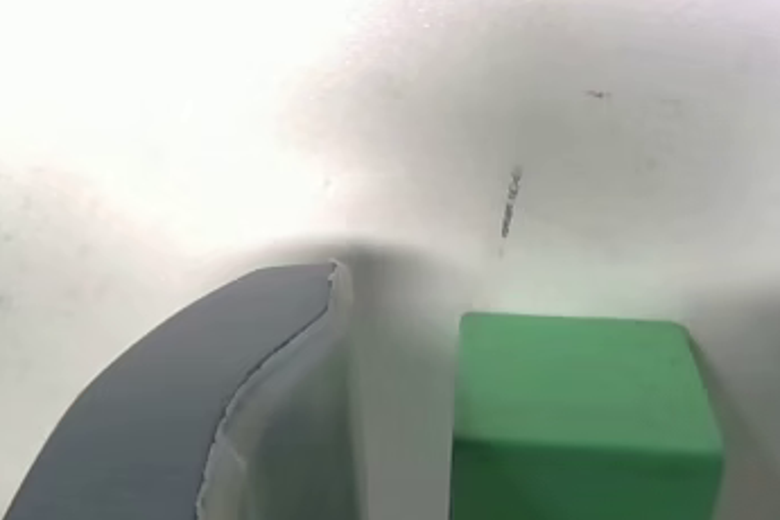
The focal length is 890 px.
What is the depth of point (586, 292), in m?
0.160
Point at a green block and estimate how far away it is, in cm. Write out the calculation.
Location: (584, 437)
Edges: (454, 466), (720, 480)
Span in pixels = √((720 - 454)² + (480 - 466)²) = 266 px
Physical span ≈ 3.9 cm
Depth = focal length · physical span / span in pixels = 890 · 3.9 / 266 = 13.0 cm
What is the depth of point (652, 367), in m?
0.147
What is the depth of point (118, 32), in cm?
14.8
